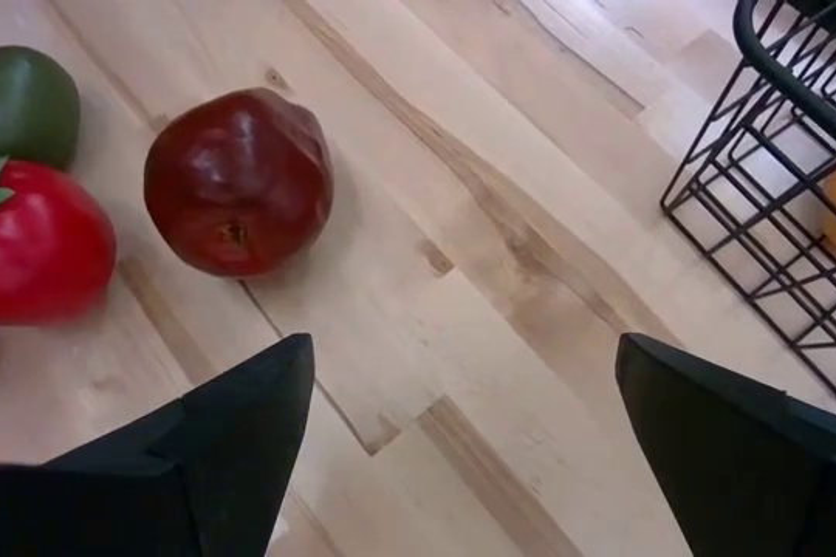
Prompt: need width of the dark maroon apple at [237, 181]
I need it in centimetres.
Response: 7.6

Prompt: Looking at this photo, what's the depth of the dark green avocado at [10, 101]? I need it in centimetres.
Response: 23.2

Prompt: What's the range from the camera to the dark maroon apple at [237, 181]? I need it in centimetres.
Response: 18.9

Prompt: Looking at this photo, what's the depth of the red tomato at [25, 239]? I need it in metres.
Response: 0.191

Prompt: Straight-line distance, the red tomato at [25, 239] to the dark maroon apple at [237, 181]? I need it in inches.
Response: 3.4

